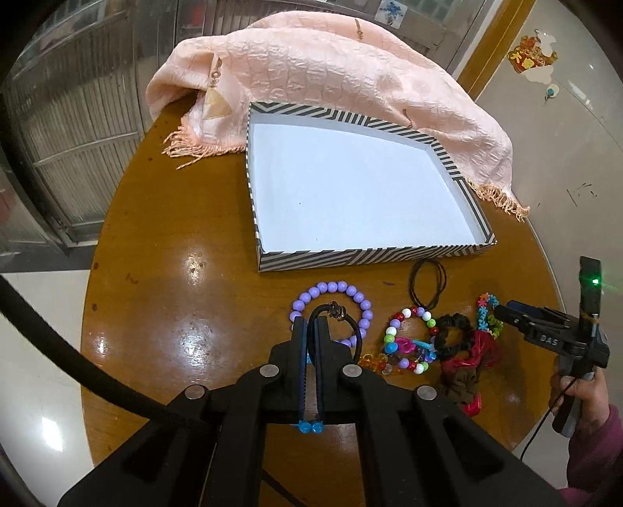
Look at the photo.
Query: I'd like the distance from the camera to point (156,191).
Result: 21.4 cm
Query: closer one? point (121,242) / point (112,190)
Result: point (121,242)
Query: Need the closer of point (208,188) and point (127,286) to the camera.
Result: point (127,286)
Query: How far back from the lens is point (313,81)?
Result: 27.8 cm
